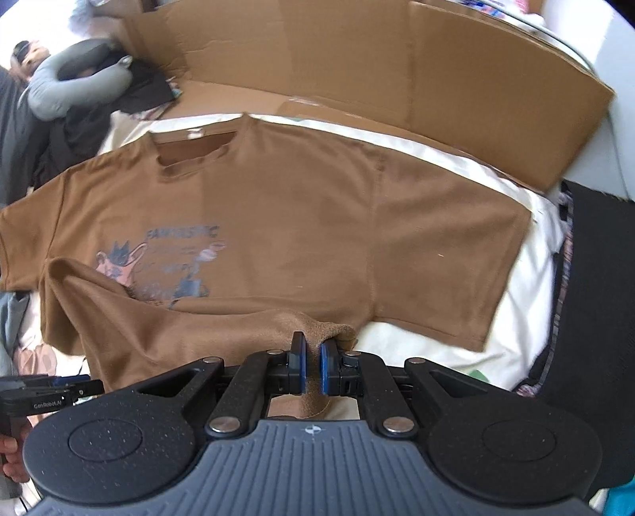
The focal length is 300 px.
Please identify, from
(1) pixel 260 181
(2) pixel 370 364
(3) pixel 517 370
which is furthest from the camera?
(1) pixel 260 181

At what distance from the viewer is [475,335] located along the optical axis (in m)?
0.265

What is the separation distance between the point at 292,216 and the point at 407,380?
9.80 inches

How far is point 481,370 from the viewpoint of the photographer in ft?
0.821

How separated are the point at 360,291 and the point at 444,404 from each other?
0.221m

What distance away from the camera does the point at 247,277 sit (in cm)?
28.5

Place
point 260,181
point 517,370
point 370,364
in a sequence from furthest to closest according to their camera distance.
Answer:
1. point 260,181
2. point 517,370
3. point 370,364

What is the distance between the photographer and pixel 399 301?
0.912 ft

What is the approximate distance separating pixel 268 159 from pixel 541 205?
37.2 cm

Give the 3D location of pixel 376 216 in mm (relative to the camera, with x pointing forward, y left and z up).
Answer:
(303, -66, 56)

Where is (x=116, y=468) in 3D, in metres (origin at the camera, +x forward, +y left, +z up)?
(0.036, 0.036, -0.036)

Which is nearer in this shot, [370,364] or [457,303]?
[370,364]

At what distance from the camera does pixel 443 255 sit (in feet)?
0.952

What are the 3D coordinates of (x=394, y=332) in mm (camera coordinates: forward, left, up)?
(279, -80, -60)

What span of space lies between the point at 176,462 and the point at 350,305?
9.50 inches

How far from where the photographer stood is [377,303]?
27.8cm

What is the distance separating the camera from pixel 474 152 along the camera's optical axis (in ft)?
1.163

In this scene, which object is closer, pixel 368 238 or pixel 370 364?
pixel 370 364

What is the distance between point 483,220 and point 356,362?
0.284 m

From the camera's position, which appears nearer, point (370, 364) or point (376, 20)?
point (370, 364)

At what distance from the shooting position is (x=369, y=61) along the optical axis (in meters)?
0.328

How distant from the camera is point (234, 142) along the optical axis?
336 millimetres

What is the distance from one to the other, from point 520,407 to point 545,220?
37.9 cm
